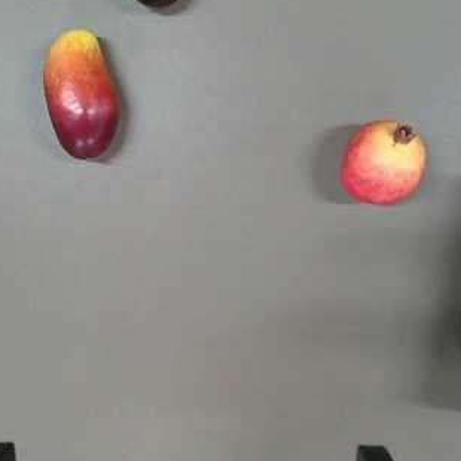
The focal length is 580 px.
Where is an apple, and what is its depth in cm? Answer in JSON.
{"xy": [384, 158], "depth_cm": 51.6}
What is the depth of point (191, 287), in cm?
62.2
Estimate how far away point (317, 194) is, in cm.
59.7
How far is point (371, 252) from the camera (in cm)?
60.6
